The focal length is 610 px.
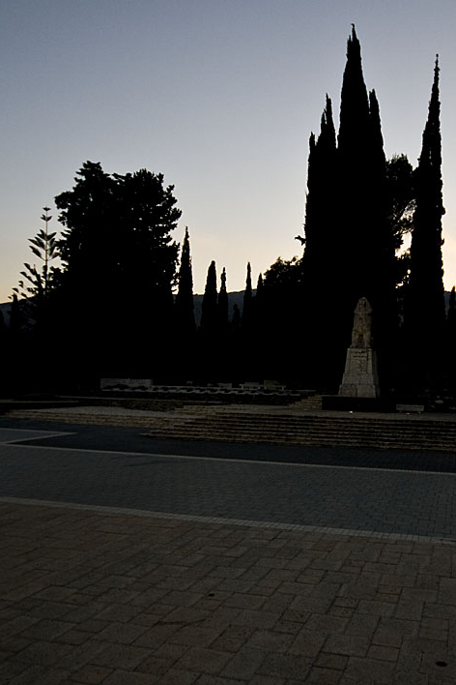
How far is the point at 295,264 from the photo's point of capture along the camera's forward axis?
140ft

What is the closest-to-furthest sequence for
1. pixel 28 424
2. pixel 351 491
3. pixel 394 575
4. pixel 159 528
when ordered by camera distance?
pixel 394 575 → pixel 159 528 → pixel 351 491 → pixel 28 424

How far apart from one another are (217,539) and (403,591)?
8.06 feet

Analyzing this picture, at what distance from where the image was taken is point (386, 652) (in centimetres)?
450

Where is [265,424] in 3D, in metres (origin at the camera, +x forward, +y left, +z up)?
(18.15, -1.10, -2.45)

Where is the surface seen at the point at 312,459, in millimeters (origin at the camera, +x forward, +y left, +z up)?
(14285, -1976, -2747)

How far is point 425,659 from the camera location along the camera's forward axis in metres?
4.40

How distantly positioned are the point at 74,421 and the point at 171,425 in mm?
4991

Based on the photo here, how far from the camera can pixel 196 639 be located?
4727 mm

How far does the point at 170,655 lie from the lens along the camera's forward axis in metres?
4.47

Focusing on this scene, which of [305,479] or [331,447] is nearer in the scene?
[305,479]

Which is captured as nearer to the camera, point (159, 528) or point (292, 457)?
point (159, 528)

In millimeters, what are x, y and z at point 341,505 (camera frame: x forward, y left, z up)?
(9227, -1716, -2478)

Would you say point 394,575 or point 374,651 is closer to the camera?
point 374,651

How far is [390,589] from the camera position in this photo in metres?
5.72

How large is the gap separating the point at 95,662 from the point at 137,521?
389cm

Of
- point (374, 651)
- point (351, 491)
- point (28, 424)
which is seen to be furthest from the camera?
point (28, 424)

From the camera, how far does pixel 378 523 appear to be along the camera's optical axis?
8.12 meters

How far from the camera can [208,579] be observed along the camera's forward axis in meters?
6.02

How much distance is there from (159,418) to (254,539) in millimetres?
13715

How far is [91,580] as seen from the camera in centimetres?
600

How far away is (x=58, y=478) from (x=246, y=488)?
361 centimetres

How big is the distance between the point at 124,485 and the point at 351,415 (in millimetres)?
9743
